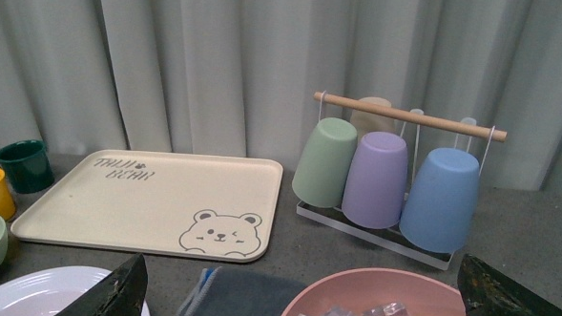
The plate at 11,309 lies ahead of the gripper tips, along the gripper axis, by 7.9 inches.
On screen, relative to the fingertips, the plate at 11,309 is lower.
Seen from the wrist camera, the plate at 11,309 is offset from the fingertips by 11.0 inches to the left.
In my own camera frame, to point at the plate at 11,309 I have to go down.
